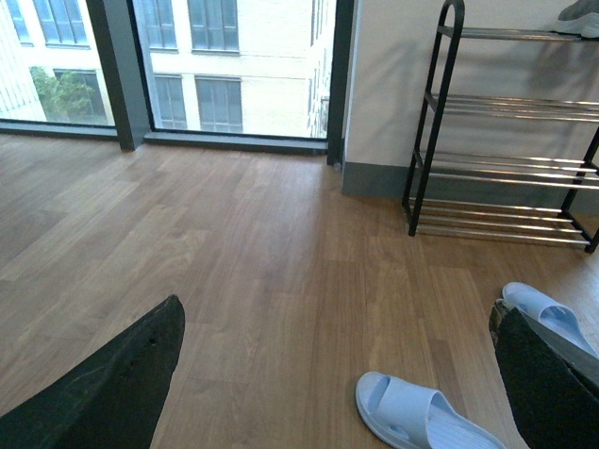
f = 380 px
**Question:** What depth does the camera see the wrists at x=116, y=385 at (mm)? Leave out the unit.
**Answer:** 69

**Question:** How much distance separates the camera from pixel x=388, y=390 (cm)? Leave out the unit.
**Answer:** 56.5

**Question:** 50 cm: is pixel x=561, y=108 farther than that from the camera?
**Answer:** yes

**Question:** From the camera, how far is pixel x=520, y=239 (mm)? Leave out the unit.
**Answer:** 1029

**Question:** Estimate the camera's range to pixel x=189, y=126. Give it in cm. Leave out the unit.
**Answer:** 184.6

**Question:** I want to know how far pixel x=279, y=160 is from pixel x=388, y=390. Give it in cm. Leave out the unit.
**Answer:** 108.9

